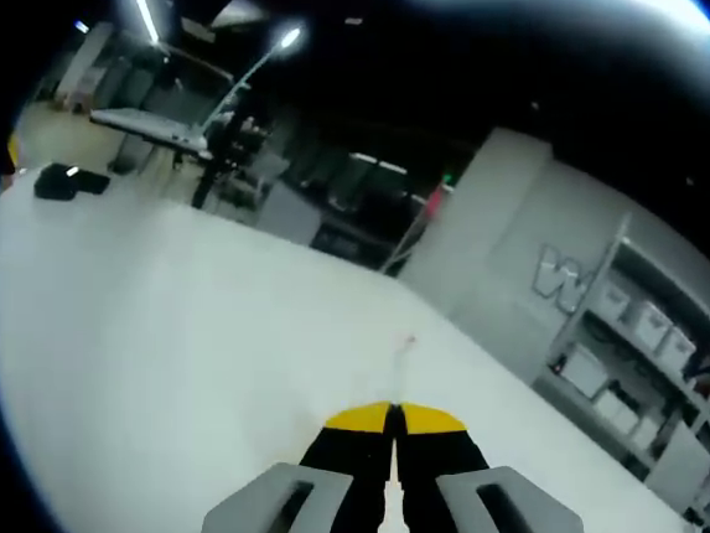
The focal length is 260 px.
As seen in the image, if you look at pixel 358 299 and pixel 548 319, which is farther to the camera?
pixel 548 319

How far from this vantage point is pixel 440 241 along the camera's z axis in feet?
9.622

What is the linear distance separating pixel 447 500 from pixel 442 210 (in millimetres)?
3190

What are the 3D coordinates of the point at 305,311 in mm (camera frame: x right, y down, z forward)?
(-77, 69, 395)

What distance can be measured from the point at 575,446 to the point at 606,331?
2.467m

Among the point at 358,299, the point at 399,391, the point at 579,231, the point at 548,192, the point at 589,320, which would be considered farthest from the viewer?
the point at 548,192

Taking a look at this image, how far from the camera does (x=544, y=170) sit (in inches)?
95.10

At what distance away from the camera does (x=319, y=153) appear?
4.662 meters

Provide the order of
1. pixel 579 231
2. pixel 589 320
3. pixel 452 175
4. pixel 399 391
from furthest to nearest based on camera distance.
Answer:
pixel 452 175 → pixel 579 231 → pixel 589 320 → pixel 399 391

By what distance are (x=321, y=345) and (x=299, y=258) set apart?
1.075 ft

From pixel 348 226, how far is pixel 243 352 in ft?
7.324

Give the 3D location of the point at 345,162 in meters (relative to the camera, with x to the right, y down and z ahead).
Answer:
(-0.210, -1.831, 4.401)

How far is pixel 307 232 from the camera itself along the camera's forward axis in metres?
2.224

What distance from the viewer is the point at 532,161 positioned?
7.824 feet

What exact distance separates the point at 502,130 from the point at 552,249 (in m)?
1.607

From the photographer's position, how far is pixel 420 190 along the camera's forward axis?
3.596 meters

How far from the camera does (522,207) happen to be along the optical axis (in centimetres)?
254.6

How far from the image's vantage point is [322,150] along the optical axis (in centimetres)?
467.3

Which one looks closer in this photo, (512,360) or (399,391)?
(399,391)

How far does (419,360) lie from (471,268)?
2.548m

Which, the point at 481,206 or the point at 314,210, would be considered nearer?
the point at 314,210

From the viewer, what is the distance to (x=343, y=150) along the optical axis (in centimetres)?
445.6

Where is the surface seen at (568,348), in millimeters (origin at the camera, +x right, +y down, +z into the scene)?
(1994, 765, 1782)
